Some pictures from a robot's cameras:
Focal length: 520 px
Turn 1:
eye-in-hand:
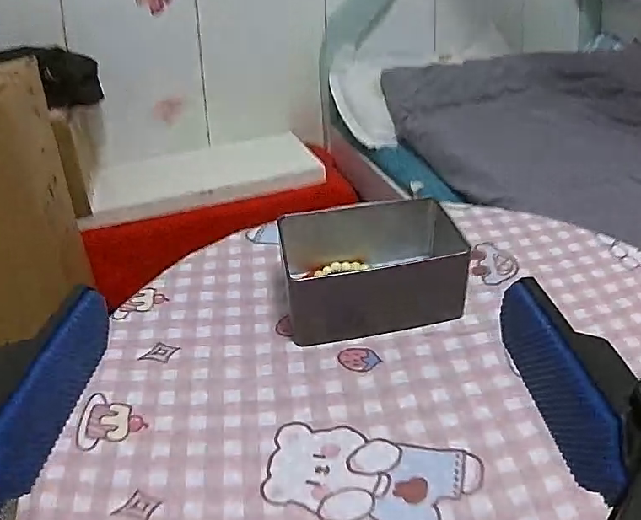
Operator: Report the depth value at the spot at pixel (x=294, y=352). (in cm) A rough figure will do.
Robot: Its depth is about 40 cm.
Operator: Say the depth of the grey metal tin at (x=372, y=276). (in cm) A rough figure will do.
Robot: Roughly 38 cm.
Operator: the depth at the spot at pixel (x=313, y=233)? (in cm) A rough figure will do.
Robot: Around 46 cm.
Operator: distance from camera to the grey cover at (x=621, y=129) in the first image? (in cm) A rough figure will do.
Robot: Approximately 116 cm.
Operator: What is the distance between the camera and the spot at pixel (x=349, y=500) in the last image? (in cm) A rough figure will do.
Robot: Depth: 29 cm.
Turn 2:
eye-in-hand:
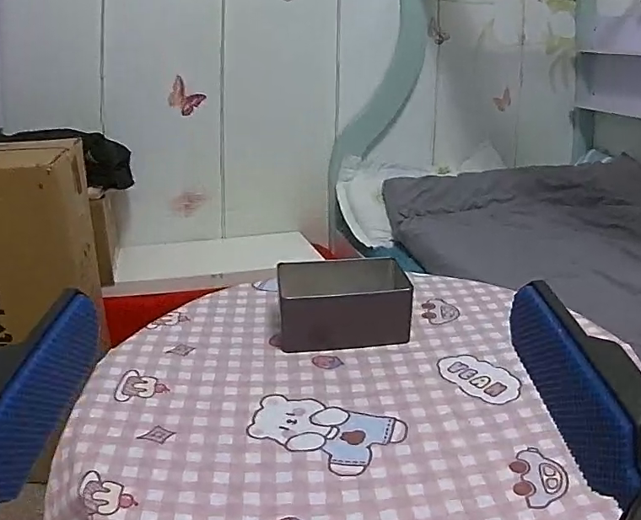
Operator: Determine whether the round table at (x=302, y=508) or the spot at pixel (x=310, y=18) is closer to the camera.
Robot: It looks like the round table at (x=302, y=508) is nearer.
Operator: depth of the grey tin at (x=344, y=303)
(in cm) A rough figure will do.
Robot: Depth: 54 cm.
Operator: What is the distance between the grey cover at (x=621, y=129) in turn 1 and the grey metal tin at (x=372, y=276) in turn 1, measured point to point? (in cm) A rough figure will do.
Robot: Roughly 112 cm in a straight line.
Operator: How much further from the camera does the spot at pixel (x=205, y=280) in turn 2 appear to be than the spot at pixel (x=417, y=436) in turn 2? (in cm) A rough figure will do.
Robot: Close to 106 cm.
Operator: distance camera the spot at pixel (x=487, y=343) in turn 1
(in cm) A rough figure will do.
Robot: Roughly 39 cm.
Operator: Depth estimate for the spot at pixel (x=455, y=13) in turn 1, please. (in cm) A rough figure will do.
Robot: 158 cm, roughly.
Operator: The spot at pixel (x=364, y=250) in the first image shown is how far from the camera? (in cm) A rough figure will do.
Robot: It's roughly 48 cm from the lens.
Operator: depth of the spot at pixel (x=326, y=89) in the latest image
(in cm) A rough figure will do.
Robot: 169 cm from the camera.
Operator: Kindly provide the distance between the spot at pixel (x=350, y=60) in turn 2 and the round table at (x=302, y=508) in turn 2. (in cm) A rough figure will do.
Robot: Close to 158 cm.
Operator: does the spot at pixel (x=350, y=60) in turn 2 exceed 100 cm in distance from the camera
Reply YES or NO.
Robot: YES
